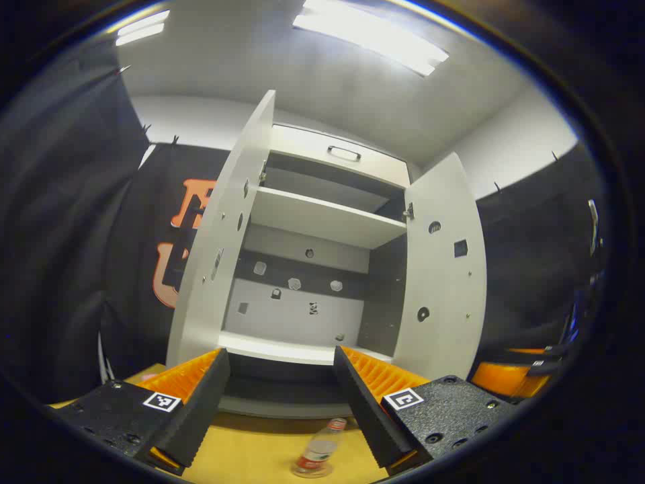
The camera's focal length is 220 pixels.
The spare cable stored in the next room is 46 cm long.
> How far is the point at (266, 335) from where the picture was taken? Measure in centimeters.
66.9 centimetres
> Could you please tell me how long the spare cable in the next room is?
46 cm
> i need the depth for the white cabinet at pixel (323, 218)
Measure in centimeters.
64.3 centimetres
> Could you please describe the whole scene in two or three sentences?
A fisheye view shows a white cabinet with its two doors standing open, with shelves inside and small markings or stickers on its surfaces. Dark curtains hang on either side, orange letter shapes are visible on the left, and bright lights shine from the ceiling. In the foreground, two gripper fingers with orange ribbed pads and black-and-white markers reach over a yellow surface, where a clear bottle stands.
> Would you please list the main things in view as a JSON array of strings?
["white cabinet", "open cabinet doors", "shelf", "clear bottle", "gripper fingers with orange pads", "black-and-white markers", "yellow surface", "dark curtains", "orange letter shapes", "ceiling lights"]
